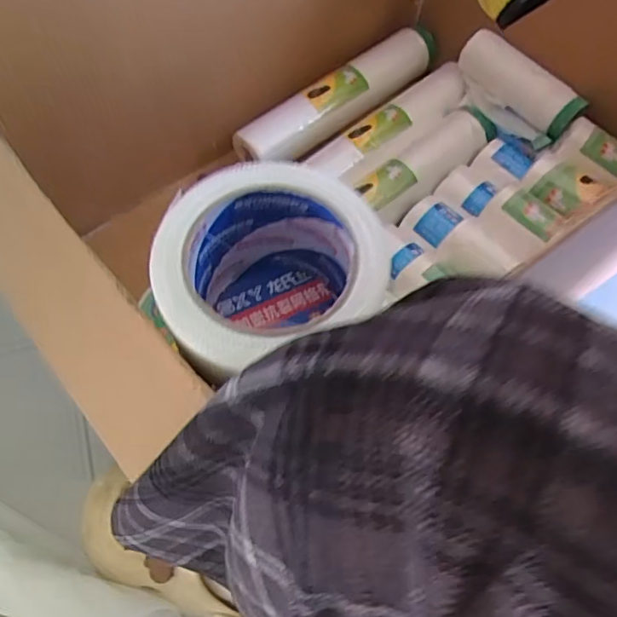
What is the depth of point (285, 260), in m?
0.27
